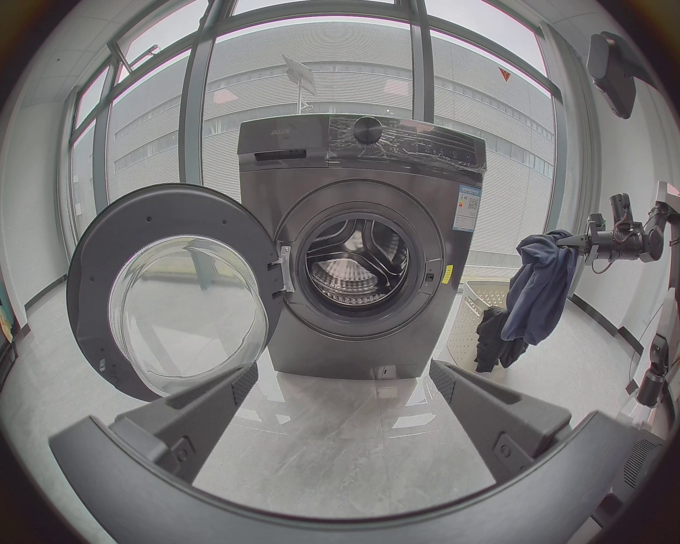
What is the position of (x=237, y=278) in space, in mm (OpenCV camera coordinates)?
(-177, 13, 295)

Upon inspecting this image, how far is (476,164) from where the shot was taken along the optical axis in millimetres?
323

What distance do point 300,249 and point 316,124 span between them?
0.942 ft

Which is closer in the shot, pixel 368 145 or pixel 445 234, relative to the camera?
pixel 368 145

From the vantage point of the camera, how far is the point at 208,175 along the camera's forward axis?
3.353 ft

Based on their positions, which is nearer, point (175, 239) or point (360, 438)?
point (175, 239)

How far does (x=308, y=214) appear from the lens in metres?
0.413

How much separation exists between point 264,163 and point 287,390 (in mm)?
730

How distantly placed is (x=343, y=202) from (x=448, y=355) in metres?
0.838

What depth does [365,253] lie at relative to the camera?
73.7 centimetres

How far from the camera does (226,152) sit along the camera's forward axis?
3.178 feet

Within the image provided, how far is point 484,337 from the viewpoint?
52.8 centimetres

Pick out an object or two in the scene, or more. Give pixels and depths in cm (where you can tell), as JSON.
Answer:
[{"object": "open door", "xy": [170, 290]}, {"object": "black garment", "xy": [492, 339], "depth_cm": 51.7}]

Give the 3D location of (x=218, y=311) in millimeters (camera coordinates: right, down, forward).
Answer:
(-217, 74, 291)

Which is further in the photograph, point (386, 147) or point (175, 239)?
point (386, 147)

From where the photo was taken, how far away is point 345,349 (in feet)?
1.881

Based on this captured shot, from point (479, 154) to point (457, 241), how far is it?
219 mm

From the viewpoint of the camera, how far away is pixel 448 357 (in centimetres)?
74.1
